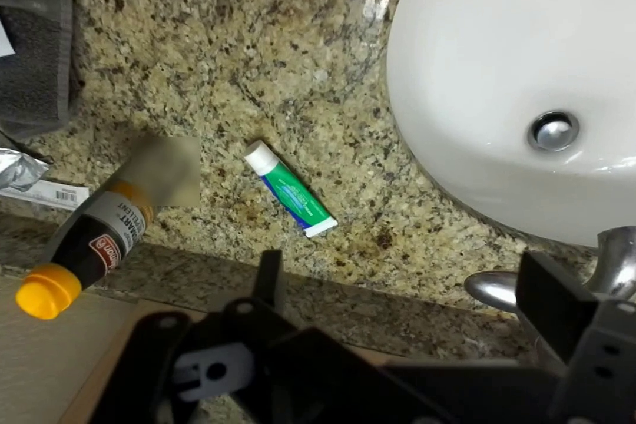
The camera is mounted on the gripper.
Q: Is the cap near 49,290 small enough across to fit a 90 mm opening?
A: yes
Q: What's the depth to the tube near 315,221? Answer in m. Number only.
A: 0.43
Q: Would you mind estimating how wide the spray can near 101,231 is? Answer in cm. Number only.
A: 5
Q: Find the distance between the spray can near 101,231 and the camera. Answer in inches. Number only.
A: 12
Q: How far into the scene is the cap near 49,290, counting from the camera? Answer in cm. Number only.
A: 27
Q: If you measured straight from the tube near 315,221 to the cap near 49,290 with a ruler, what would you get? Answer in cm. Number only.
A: 23
